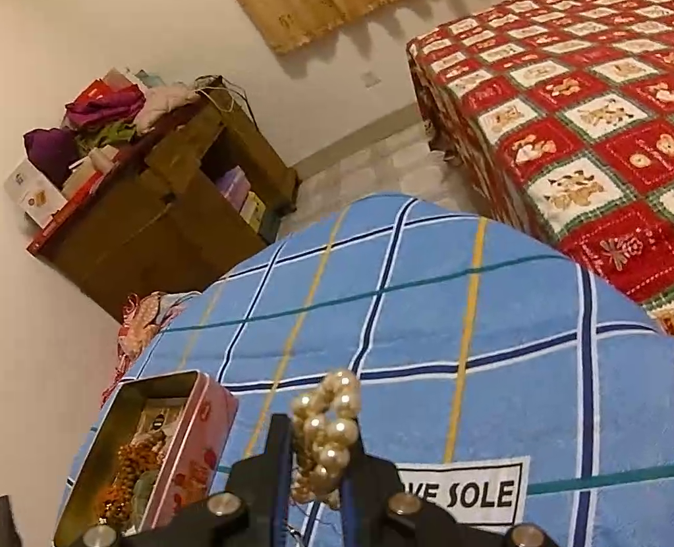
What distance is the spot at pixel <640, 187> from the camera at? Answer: The depth is 25.2 cm.
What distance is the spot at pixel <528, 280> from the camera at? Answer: The depth is 24.0 cm.
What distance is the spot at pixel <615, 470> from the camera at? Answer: The depth is 12.8 cm.
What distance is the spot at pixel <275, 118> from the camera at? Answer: The depth is 214.8 cm.
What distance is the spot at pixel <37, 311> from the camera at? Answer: The depth is 114.2 cm.
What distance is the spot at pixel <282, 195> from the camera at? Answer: The depth is 207.4 cm.
